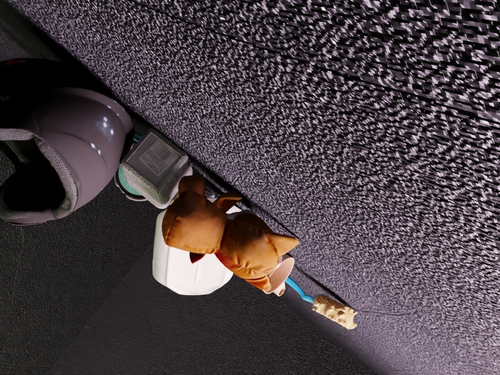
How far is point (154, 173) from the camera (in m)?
0.80
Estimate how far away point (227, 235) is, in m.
0.74
